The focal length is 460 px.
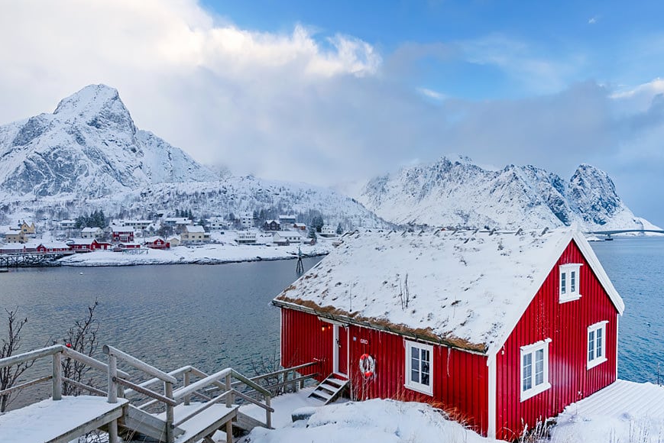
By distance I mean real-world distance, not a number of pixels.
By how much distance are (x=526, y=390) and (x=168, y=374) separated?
9.02 m

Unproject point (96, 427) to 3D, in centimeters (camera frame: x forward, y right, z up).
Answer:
(731, -353, -320)

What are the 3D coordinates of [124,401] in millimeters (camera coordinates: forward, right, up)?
(7880, -3361, -3031)

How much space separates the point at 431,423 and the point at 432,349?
291 centimetres

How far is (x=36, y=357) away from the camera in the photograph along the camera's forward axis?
7.62 metres

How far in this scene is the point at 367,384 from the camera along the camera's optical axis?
13759 millimetres

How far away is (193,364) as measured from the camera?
2320cm

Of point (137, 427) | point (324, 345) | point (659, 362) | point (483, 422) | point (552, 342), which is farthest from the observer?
point (659, 362)

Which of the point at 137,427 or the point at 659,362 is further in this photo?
the point at 659,362

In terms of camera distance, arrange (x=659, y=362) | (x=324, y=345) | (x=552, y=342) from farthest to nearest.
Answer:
(x=659, y=362)
(x=324, y=345)
(x=552, y=342)

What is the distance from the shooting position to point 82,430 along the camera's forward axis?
7045 mm

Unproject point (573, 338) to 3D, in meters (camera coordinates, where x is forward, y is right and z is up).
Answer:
(13.56, 7.82, -3.82)

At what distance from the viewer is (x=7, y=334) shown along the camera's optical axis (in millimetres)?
32917

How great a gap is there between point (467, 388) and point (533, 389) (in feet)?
7.93

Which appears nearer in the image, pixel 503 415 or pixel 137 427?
pixel 137 427

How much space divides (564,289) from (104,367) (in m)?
12.1

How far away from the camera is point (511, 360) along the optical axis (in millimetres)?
11226

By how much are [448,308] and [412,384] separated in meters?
2.37

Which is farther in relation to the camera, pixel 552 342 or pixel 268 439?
pixel 552 342

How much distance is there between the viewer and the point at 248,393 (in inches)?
728

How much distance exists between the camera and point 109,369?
789 centimetres

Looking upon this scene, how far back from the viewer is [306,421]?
11.1 meters

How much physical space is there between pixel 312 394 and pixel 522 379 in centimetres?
695
